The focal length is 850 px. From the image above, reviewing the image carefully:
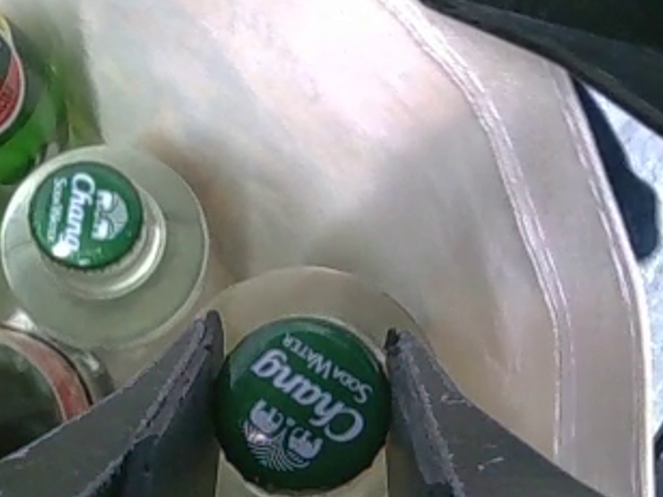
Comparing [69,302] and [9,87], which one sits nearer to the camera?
[69,302]

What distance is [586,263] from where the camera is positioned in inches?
5.75

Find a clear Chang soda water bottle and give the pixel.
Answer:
(300, 412)

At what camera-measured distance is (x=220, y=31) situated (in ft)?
0.648

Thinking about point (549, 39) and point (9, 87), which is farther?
point (9, 87)

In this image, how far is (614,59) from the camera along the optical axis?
0.117 meters

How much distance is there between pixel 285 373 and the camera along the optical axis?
11.7 cm

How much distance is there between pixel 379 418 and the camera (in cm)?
11.5

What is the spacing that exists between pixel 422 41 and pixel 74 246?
0.335ft

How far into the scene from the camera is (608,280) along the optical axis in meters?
0.144

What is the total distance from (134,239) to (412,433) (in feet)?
0.407

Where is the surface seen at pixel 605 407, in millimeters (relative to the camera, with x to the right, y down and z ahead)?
(49, 28, 148)

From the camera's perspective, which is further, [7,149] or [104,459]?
[7,149]

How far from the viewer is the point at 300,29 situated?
176 mm

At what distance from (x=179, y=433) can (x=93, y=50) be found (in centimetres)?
19.6

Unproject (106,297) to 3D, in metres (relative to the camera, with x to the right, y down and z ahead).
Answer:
(-0.060, 0.013, 0.227)

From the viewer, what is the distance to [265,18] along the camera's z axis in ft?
0.595

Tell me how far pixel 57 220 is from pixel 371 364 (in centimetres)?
11.2
